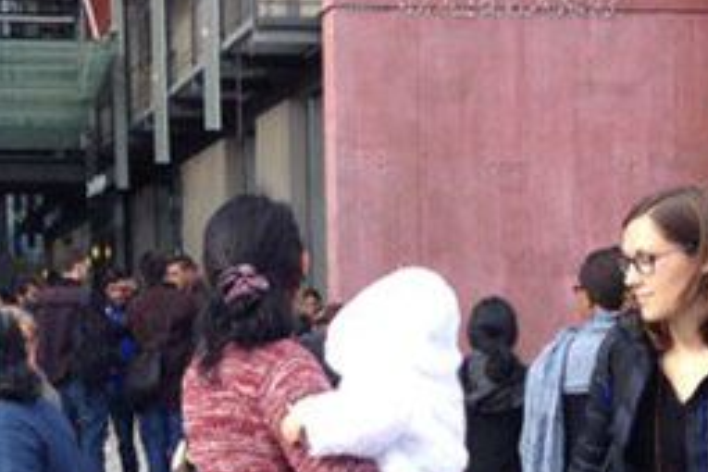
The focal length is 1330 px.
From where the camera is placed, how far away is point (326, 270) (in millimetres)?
12162

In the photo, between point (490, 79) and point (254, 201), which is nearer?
point (254, 201)

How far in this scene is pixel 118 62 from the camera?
18730 mm

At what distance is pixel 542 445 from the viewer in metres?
4.86

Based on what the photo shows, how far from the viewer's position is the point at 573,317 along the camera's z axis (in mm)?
11651

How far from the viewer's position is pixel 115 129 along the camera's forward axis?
730 inches

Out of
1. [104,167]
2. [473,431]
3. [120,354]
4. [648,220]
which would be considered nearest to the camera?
[648,220]

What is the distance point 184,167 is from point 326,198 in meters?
7.92

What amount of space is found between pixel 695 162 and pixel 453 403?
32.5 feet

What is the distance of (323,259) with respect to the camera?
12870 millimetres

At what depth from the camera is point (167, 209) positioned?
786 inches

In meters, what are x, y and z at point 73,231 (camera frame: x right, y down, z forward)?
(-4.99, -0.08, 23.32)

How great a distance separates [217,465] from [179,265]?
723cm

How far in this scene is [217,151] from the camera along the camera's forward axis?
16.9 m

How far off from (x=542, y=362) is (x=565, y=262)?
675 cm

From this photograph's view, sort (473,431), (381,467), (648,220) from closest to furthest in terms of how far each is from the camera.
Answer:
(381,467) < (648,220) < (473,431)

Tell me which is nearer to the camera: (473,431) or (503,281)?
(473,431)

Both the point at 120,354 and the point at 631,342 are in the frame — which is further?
the point at 120,354

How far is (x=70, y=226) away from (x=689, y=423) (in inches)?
822

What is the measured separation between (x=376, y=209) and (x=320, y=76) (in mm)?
2118

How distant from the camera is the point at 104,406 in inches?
402

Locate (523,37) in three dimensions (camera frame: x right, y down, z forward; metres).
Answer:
(1.43, -1.69, 11.58)

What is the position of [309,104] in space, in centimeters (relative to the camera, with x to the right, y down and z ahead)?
(-45, -131, 1332)
